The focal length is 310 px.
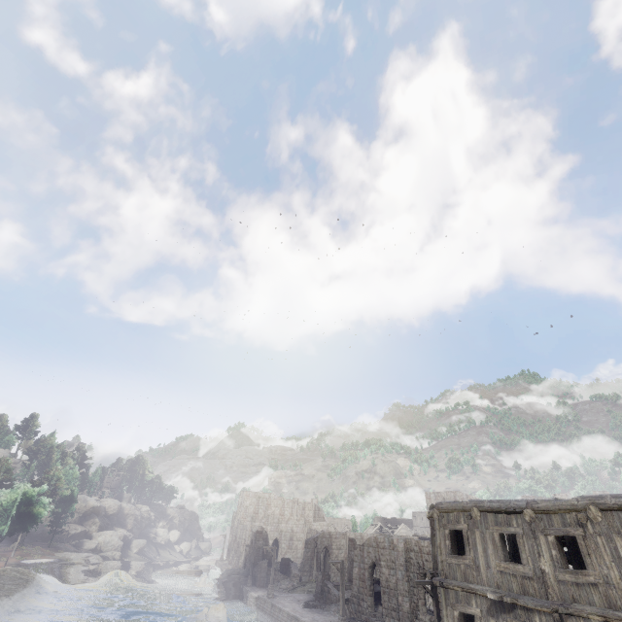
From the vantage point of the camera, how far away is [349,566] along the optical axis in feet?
129

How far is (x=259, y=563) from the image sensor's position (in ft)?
149

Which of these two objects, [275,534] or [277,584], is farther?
[275,534]

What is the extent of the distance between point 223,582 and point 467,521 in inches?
1867

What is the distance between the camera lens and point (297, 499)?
255 ft

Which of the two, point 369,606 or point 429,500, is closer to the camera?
point 369,606

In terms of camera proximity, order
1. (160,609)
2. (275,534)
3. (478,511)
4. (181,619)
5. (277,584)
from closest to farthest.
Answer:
1. (478,511)
2. (181,619)
3. (160,609)
4. (277,584)
5. (275,534)

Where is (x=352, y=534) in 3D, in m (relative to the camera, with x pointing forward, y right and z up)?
(51.69, 6.86, -37.07)

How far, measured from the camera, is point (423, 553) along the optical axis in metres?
26.4

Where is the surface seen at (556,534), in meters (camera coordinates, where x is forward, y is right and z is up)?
(10.92, 8.62, -7.83)

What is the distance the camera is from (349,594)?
32.5 metres

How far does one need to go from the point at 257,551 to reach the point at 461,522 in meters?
48.7

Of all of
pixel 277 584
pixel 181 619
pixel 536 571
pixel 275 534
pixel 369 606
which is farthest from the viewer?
pixel 275 534

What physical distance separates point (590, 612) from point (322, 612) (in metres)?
31.0

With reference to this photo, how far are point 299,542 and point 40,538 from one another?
2262 inches

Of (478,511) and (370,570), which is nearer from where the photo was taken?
(478,511)

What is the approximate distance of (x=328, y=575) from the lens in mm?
36625

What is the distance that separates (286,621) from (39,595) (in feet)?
95.8

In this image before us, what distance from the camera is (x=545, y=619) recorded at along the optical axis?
10422mm

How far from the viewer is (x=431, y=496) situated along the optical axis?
49.3 m

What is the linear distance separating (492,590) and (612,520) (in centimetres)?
523

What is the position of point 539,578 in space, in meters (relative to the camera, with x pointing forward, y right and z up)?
(10.94, 8.05, -9.42)

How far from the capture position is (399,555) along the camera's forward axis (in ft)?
91.7
